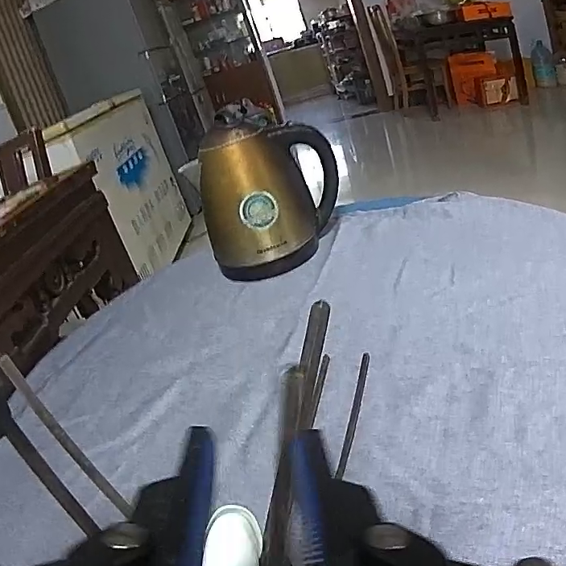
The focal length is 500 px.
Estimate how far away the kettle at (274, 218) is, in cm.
71.0
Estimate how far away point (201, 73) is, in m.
4.03
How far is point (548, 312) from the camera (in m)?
0.44
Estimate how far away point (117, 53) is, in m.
2.65
